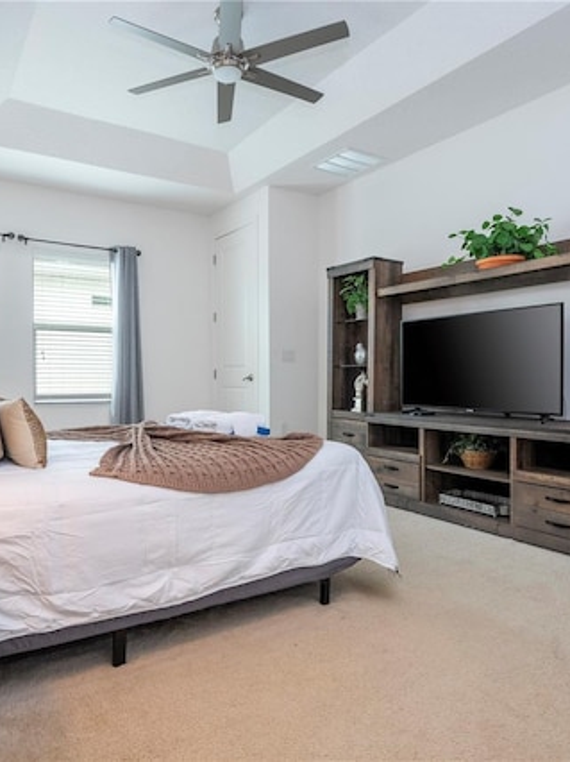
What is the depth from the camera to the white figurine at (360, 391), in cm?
450.4
